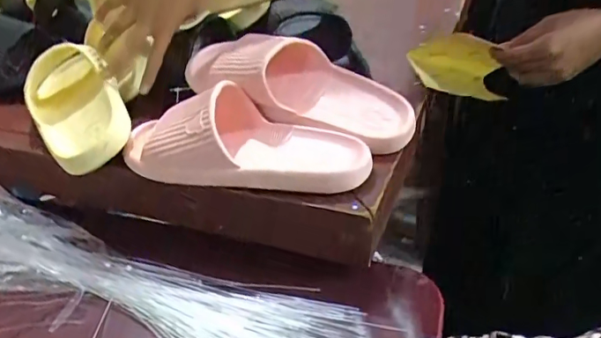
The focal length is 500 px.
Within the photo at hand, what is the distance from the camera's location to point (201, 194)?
48.6cm

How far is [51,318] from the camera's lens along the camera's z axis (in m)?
0.458

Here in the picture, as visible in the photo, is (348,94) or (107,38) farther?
(107,38)

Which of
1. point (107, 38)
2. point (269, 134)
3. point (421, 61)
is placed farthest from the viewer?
point (421, 61)

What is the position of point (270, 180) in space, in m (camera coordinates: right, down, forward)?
(-0.027, 0.011, 0.459)

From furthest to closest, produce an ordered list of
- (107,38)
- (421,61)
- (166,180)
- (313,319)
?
(421,61), (107,38), (166,180), (313,319)

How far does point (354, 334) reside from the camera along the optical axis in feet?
1.388

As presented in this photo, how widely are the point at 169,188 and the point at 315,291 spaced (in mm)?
174

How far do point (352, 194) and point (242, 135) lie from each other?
153 mm

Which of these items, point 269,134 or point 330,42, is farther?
point 330,42

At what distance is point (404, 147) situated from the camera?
1.698ft

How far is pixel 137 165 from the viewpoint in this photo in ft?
1.638

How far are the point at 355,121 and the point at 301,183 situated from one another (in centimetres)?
14.4

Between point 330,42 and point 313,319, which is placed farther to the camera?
point 330,42

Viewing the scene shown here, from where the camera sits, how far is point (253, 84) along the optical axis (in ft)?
1.699

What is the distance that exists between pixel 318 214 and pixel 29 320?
28.0cm

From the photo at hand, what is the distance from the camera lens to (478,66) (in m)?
0.701

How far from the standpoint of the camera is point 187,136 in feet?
1.548

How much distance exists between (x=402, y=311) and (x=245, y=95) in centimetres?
26.2

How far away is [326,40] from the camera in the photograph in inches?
25.52

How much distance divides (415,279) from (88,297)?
1.011ft

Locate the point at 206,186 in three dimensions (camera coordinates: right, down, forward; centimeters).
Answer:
(-8.9, 1.6, 47.8)

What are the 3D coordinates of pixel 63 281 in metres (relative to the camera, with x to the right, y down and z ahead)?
(-0.227, 0.108, 0.482)
